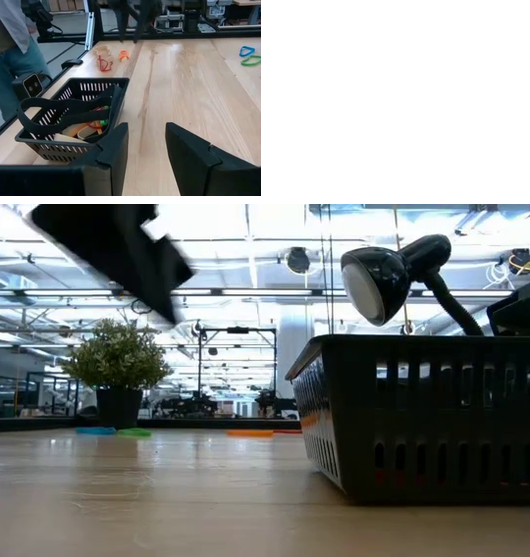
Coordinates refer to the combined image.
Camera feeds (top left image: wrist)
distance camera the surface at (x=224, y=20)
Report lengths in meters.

1.962 meters.

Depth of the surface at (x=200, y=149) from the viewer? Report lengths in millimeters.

70 millimeters.

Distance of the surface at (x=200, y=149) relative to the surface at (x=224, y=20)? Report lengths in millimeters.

2328 millimeters.

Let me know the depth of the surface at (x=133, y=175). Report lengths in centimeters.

21.0 centimeters.

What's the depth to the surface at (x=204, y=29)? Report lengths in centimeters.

64.6 centimeters.

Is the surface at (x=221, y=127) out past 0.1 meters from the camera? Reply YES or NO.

YES.

